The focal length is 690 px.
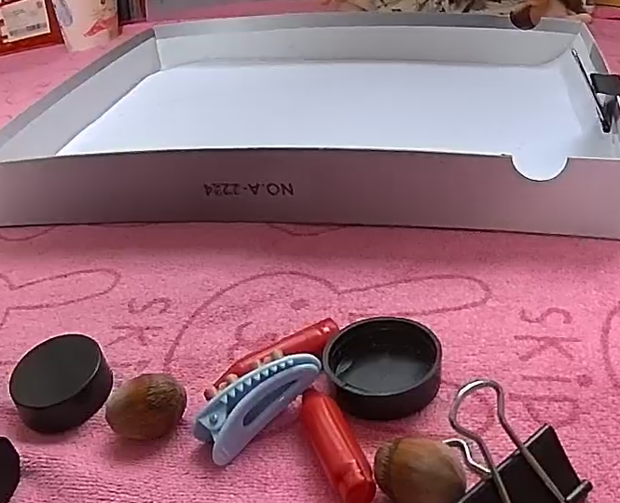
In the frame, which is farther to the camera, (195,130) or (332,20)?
(332,20)

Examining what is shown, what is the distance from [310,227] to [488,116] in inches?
5.44

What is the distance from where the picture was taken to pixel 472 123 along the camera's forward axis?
0.353 m

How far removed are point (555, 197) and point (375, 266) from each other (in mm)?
72

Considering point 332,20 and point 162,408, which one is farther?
point 332,20

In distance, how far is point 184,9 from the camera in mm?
676

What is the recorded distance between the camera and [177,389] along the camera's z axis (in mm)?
195

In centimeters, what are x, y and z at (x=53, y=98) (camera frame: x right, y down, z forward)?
(-15.3, -9.3, 38.6)

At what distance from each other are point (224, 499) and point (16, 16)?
0.696 metres

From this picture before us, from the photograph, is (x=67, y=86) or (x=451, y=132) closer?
(x=451, y=132)

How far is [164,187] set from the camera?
0.940 ft

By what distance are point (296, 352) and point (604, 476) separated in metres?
0.095

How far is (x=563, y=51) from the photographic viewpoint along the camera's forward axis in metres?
0.427

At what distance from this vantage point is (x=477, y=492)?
148 mm

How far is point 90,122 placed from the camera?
42.0cm

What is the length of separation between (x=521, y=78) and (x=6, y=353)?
326 millimetres

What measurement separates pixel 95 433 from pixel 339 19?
34.9 cm

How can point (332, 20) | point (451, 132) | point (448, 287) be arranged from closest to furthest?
point (448, 287), point (451, 132), point (332, 20)

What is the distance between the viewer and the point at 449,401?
191mm

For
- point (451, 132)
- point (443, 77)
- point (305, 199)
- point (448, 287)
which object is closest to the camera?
point (448, 287)

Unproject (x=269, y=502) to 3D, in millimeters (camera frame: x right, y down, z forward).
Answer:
(-12, 63, 170)

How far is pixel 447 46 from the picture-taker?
444 mm

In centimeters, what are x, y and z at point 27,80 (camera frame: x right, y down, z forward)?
(-26.0, -16.0, 58.3)
